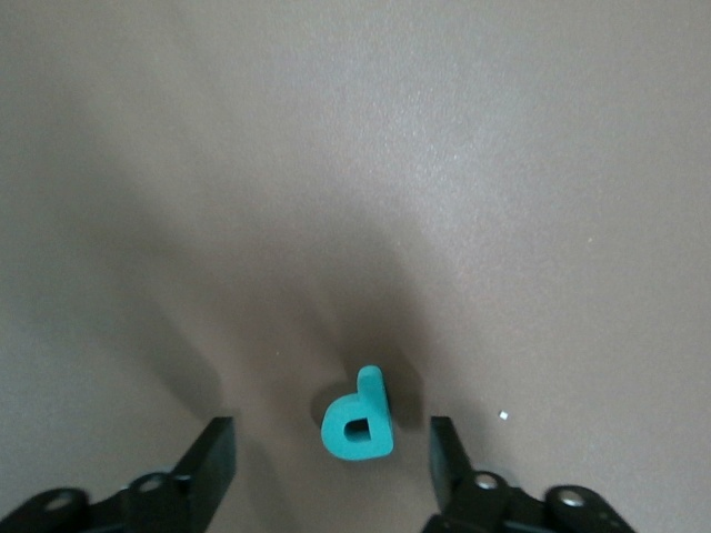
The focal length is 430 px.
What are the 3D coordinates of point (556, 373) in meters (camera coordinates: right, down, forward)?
(0.073, 0.038, 0.158)

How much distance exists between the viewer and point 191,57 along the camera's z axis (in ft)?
0.490

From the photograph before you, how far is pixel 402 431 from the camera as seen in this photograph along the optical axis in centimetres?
16.2

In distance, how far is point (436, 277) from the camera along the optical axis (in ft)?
0.510

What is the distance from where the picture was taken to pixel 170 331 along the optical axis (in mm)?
161

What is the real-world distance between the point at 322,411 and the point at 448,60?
134 millimetres

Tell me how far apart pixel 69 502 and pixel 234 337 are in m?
0.070

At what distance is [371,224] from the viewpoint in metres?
0.154

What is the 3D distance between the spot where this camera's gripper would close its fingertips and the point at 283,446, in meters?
0.019

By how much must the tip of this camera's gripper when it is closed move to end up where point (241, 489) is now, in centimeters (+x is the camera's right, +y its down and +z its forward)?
(-3.6, 2.3, 0.3)

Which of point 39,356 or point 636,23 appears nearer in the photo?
point 636,23

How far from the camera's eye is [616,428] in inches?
6.29

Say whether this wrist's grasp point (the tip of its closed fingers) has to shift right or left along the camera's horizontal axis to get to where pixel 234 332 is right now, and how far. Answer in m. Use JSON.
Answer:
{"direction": "left", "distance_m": 0.036}

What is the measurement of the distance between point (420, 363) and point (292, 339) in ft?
0.158

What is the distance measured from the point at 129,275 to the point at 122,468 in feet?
0.252

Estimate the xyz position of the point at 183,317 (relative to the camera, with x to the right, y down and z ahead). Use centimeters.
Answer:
(-6.5, 1.7, 16.0)

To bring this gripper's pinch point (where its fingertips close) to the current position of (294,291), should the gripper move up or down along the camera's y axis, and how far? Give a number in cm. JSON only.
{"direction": "up", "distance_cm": 5.5}

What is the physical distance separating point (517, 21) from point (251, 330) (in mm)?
143

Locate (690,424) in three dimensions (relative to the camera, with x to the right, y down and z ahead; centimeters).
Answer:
(12.3, 5.7, 15.9)

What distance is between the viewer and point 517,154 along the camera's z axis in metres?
0.150

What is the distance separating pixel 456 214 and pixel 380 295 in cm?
4.0

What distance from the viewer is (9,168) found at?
15.6 cm

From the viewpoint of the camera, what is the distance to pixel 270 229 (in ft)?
0.510
